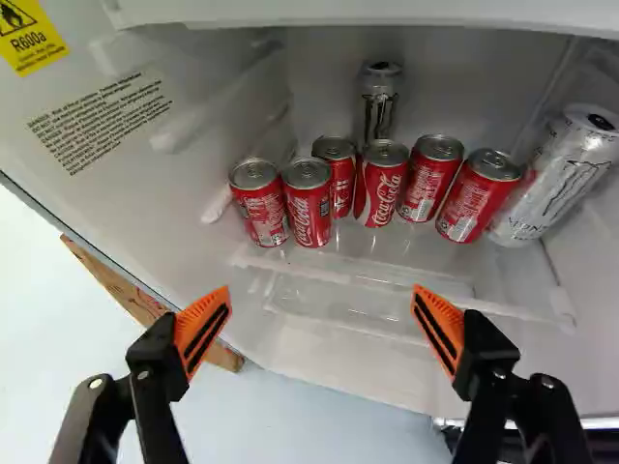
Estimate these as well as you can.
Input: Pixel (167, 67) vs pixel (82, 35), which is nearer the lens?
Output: pixel (82, 35)
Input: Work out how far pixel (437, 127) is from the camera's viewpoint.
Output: 36.8 centimeters
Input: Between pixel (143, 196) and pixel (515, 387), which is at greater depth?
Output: pixel (143, 196)
